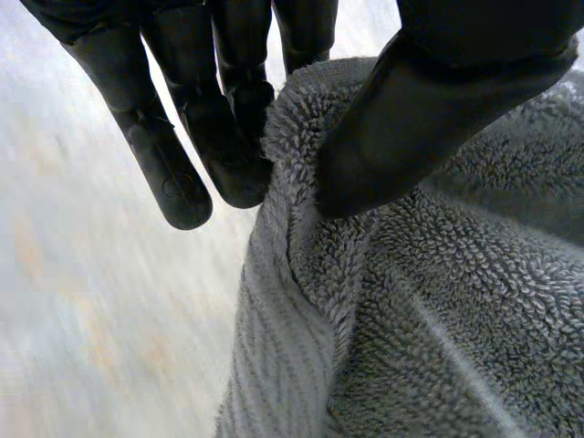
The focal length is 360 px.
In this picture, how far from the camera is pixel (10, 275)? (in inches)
17.0
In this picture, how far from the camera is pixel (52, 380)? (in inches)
15.8
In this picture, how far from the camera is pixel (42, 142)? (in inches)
19.9
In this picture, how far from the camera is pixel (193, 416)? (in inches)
16.6
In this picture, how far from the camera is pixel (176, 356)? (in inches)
17.5
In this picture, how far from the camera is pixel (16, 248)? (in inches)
17.5
